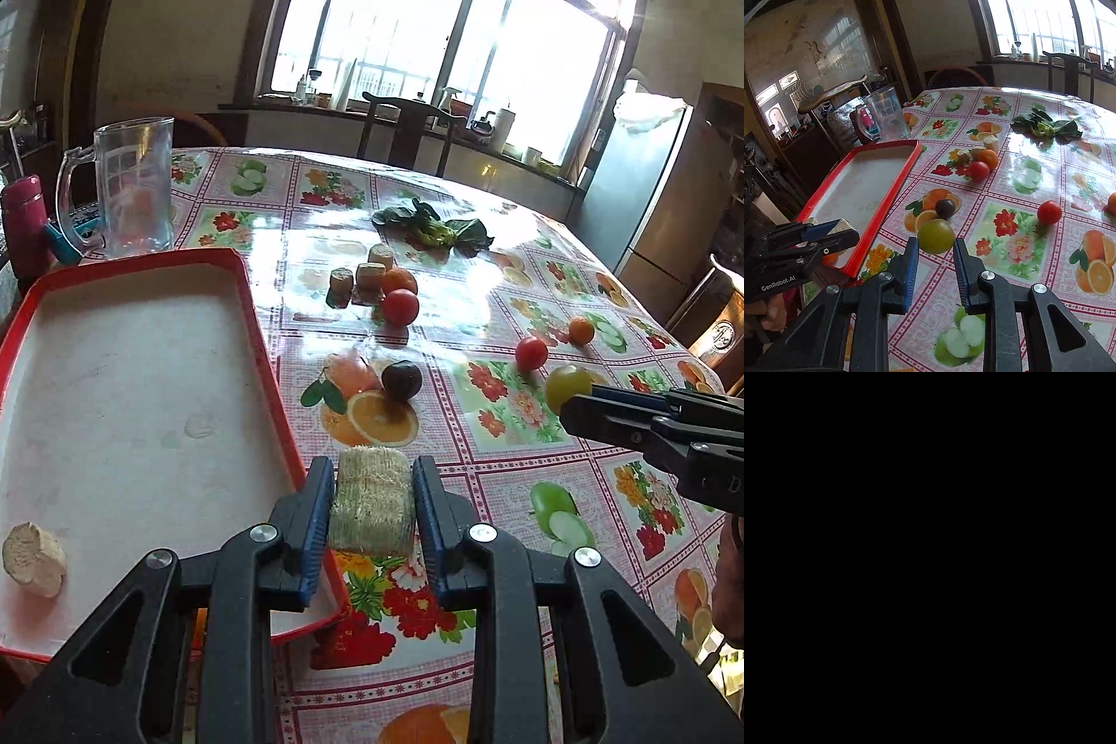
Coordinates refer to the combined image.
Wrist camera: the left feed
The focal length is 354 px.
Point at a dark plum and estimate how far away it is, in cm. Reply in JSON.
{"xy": [402, 379], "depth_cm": 23.6}
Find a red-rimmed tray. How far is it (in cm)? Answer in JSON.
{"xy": [266, 367], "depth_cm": 20.5}
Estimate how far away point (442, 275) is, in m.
0.399
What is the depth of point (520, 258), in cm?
49.6
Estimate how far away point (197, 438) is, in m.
0.186
